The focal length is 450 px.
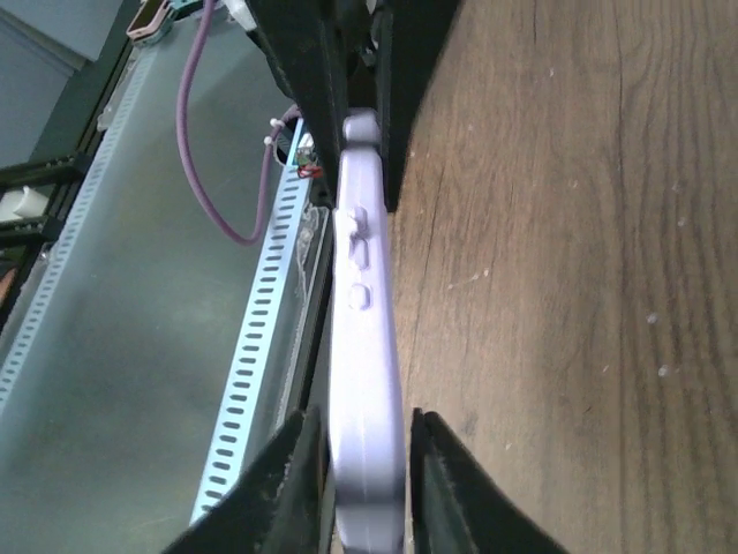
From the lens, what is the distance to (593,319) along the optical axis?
0.291 metres

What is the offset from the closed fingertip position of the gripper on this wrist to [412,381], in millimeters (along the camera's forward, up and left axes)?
(234, -42, -32)

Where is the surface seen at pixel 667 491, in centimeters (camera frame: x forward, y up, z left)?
(24.3, -11.7, -16.4)

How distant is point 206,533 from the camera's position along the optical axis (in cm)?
5.2

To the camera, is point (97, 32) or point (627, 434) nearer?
point (627, 434)

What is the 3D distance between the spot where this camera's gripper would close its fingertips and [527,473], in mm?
221

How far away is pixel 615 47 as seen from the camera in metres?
0.361

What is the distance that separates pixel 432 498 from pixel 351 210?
6.8 cm

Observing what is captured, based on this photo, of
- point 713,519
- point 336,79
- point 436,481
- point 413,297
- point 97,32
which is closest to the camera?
point 436,481

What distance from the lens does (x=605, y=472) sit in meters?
0.257

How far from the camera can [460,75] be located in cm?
42.2

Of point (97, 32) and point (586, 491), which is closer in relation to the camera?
point (586, 491)

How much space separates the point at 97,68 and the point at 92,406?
321.7cm

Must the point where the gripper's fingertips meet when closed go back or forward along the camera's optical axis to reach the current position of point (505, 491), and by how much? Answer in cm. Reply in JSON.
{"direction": "forward", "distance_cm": 18.0}

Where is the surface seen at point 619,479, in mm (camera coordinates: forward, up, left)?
(253, -115, -144)

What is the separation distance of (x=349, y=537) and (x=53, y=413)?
0.541 metres

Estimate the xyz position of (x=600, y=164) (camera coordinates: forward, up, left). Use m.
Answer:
(0.329, 0.083, -0.172)

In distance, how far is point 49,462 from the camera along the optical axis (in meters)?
0.463

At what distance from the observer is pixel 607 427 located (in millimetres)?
265

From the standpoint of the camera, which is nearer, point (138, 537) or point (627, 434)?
point (627, 434)

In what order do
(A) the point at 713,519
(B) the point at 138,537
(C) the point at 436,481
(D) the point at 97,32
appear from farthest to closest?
(D) the point at 97,32, (B) the point at 138,537, (A) the point at 713,519, (C) the point at 436,481

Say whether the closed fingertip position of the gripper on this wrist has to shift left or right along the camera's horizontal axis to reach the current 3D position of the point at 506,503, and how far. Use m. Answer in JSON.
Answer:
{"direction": "right", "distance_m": 0.017}

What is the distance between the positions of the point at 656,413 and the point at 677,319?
2.32 inches

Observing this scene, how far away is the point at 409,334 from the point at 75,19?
3.546 metres

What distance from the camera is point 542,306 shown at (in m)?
0.309

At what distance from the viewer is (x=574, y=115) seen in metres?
0.354

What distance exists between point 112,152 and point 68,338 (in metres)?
0.288
